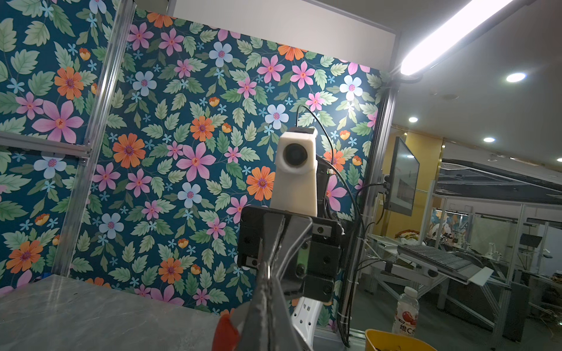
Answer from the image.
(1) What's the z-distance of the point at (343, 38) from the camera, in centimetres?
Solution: 84.6 centimetres.
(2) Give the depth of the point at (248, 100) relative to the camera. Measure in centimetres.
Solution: 72.9 centimetres.
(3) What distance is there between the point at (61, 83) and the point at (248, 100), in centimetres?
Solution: 55.7 centimetres.
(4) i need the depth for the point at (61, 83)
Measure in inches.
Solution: 22.8 inches.
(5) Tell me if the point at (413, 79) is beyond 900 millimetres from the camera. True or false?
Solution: False.
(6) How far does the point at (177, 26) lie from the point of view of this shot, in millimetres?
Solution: 730 millimetres.
